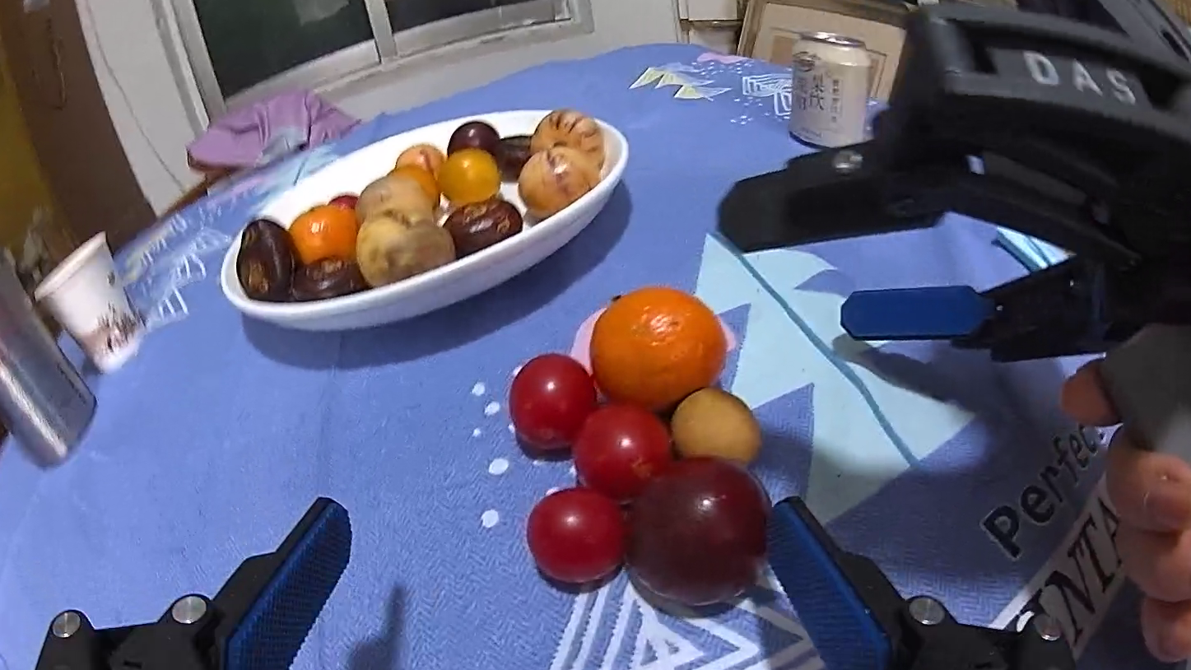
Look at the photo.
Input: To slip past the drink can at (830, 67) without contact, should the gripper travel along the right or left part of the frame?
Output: left
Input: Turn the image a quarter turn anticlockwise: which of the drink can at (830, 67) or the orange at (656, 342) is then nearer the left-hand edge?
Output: the drink can
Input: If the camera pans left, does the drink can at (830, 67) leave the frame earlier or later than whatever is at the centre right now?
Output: earlier
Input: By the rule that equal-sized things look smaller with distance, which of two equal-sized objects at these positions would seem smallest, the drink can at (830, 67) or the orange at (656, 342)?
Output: the drink can
